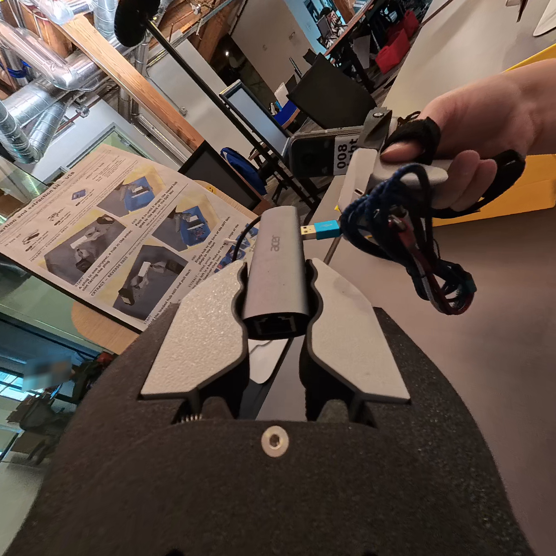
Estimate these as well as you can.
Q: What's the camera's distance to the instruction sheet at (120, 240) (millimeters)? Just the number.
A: 401
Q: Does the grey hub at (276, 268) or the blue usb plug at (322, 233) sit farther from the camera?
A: blue usb plug
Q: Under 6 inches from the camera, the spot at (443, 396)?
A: Yes
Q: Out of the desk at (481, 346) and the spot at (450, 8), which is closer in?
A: desk at (481, 346)
